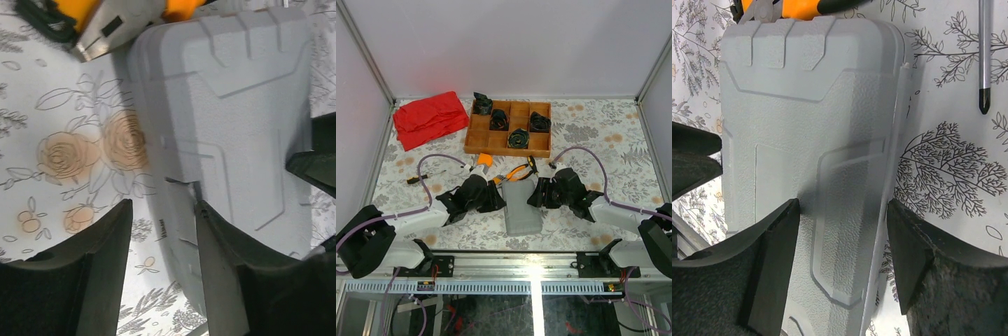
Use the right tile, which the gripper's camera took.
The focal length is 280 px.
Is the screwdriver at (983, 56) at a distance of less than 0.05 m from the tips of the gripper fingers? Yes or no?
No
